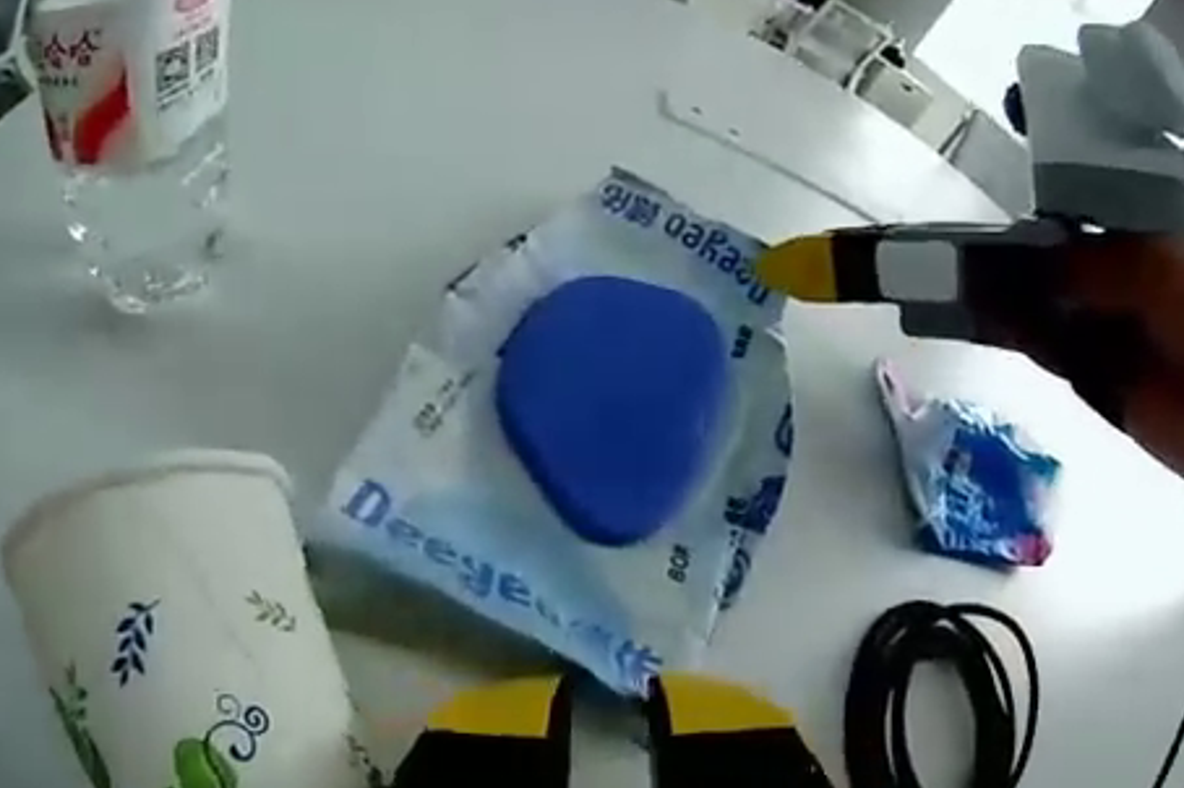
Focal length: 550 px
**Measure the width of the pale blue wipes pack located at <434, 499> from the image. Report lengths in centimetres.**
The true width of the pale blue wipes pack located at <434, 499> is 12.4 cm.

